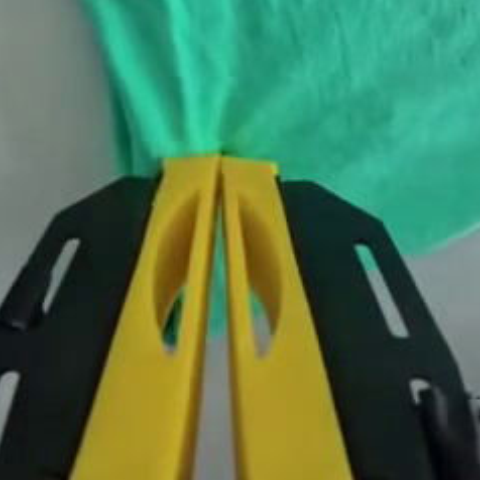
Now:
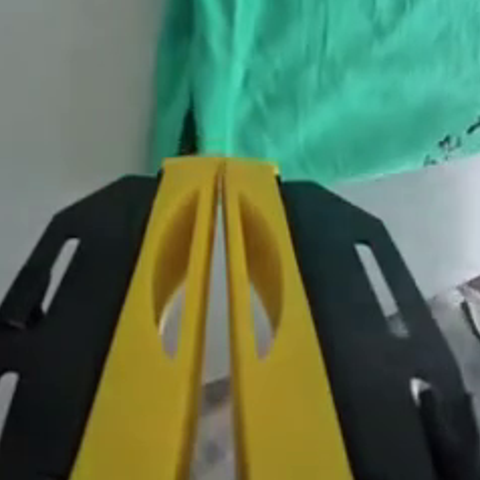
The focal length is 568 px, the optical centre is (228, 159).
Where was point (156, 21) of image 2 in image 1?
[98, 128]
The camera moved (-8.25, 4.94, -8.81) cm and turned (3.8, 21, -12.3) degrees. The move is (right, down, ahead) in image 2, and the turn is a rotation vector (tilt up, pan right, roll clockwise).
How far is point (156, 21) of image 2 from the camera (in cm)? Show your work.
Same point in image 1: (98, 128)
Lens distortion: small
Without the rotation = (98, 128) rotated by (-3.8, -21, 12.3) degrees = (-143, 107)
Shift in x = -143 − 156 = -299 px
Pixels from centre = -143 − 228 = -371 px
Depth = (focal length × move right − pixels from centre × move ahead) ÷ shift = (568 × (-8.25) − (-371) × (-8.81)) ÷ (-299) = (-4686 − 3268.51) ÷ (-299) = -7954.51 ÷ (-299) = 26.6 cm
